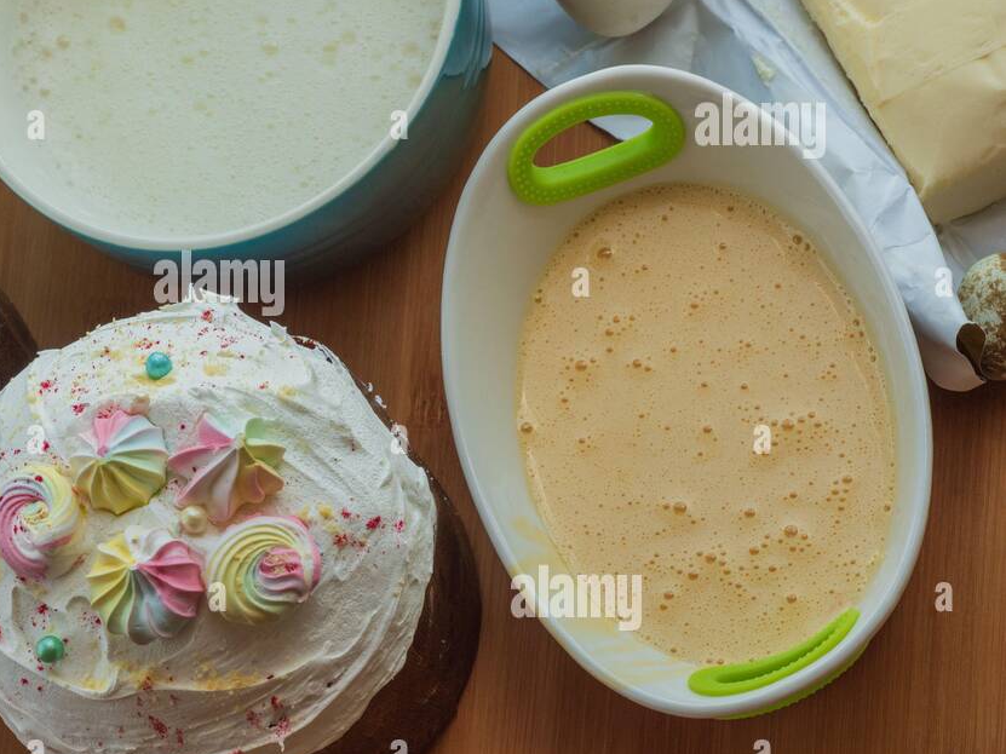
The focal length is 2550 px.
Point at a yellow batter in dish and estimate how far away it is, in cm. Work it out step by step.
Location: (707, 421)
Edges: (637, 195), (779, 649)
Apparent size = √((779 - 637)² + (649 - 195)²) = 476 px
True size ≈ 10.6 cm
Depth = focal length × true size / apparent size = 2550 × 10.6 / 476 = 56.8 cm
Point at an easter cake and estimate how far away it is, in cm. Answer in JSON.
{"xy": [205, 569], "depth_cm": 49.9}
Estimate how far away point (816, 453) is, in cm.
56.2
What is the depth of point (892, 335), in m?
0.55
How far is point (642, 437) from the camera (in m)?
0.57
